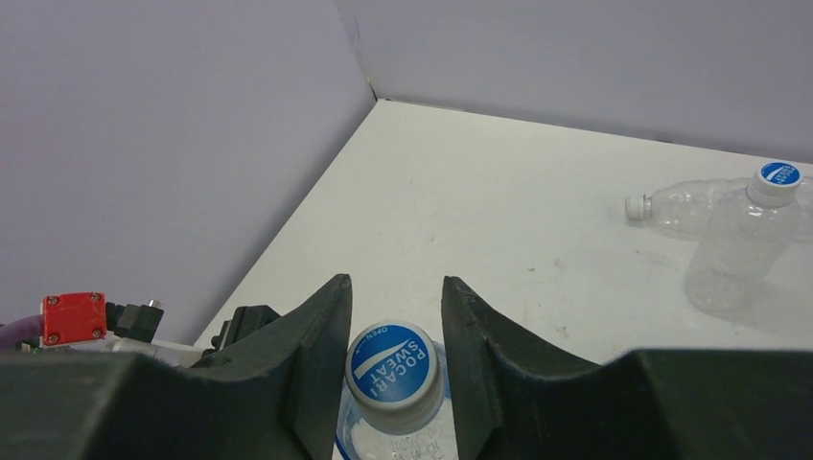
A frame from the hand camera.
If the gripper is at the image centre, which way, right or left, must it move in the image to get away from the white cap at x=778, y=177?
left
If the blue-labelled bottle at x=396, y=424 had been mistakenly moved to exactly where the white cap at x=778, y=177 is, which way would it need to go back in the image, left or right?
left
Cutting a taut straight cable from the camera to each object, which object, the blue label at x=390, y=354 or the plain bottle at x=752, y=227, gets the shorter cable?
the blue label
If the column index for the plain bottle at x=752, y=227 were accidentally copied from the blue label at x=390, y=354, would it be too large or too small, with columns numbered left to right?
too small
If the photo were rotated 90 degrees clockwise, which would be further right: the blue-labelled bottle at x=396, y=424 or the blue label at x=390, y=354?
the blue label
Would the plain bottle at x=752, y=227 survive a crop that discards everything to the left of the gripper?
yes
